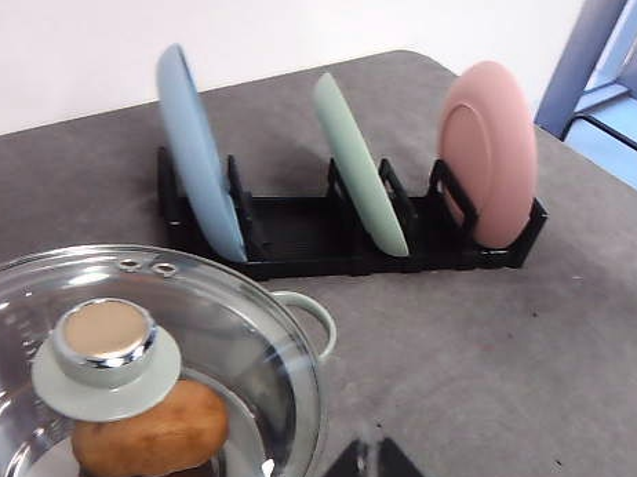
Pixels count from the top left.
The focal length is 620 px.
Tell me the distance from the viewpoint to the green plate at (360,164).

0.584 m

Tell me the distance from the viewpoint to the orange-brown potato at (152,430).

0.389 m

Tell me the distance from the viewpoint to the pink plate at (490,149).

0.621 m

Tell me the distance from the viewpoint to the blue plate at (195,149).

0.505 m

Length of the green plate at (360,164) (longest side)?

0.190 m

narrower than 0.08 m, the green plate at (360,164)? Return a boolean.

true

